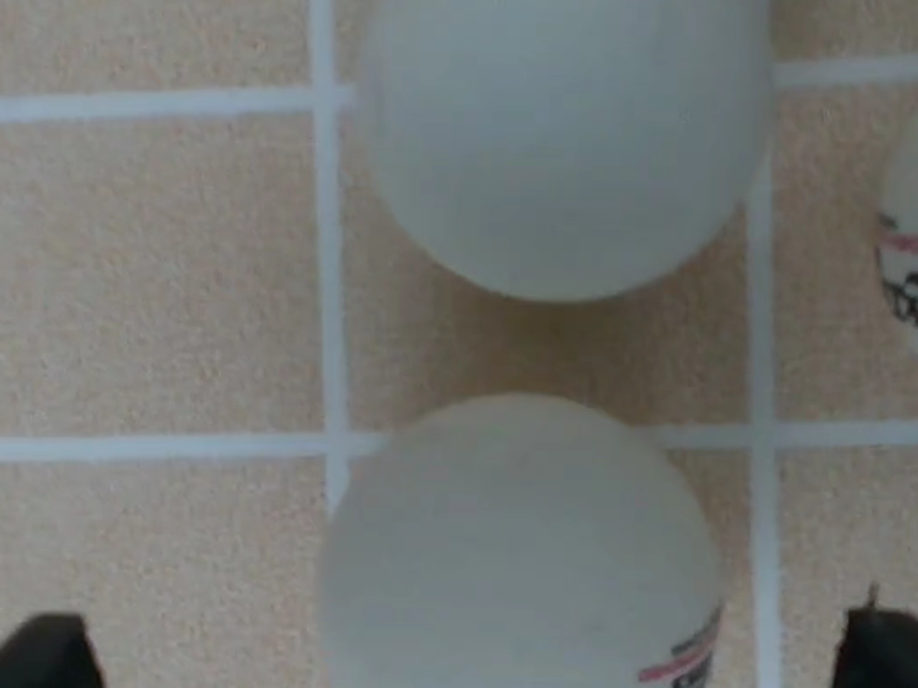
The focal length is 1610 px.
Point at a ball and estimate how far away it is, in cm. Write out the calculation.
Location: (567, 88)
Edges: (357, 91), (772, 91)
Apparent size = 772 - 357 = 415 px
Real size ≈ 3.8 cm
Distance = focal length * real size / apparent size = 1610 * 3.8 / 415 = 14.7 cm
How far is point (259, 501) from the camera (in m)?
0.183
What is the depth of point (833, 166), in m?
0.173
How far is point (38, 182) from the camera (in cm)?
18.3
